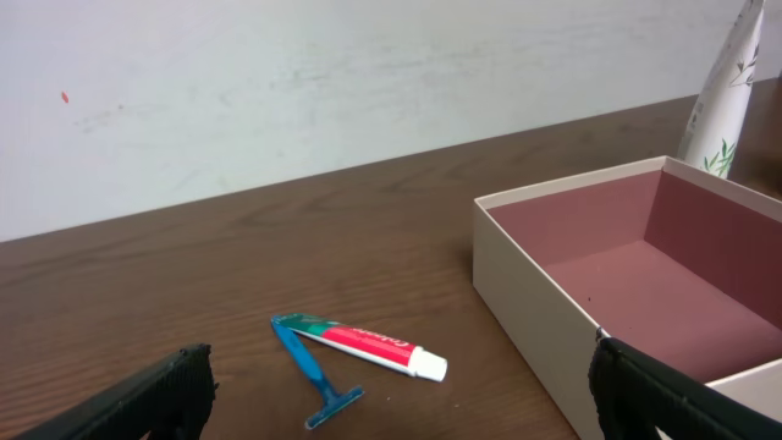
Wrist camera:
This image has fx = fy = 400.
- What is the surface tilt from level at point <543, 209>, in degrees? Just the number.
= 89
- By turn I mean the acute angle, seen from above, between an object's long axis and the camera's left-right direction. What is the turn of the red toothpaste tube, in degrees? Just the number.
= 27
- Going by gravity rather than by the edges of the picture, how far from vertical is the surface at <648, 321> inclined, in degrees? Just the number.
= 90
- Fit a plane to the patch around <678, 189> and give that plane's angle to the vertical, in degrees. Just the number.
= 1
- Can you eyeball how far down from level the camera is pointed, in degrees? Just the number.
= 31
